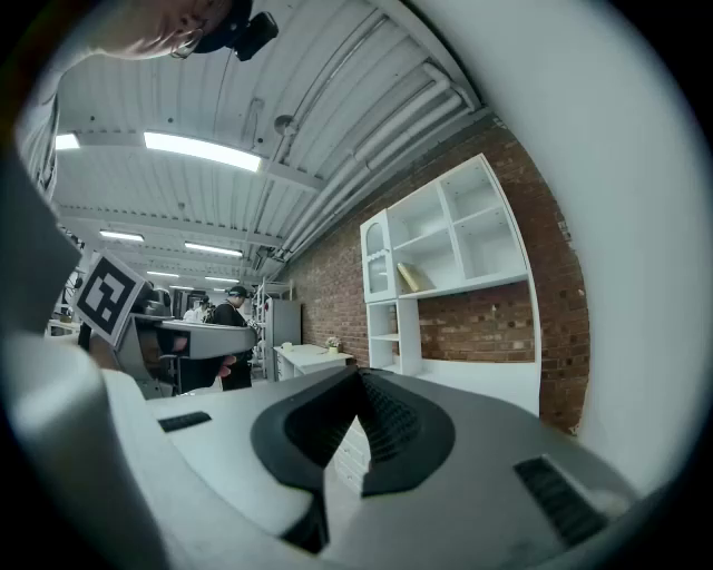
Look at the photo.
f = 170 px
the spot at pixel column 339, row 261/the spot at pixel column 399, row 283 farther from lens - the spot at pixel column 339, row 261
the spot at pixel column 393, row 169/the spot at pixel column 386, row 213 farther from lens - the spot at pixel column 393, row 169
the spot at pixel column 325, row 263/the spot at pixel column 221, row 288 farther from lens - the spot at pixel column 221, row 288
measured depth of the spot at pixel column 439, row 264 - 107 cm
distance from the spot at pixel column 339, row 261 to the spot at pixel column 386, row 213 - 117 cm
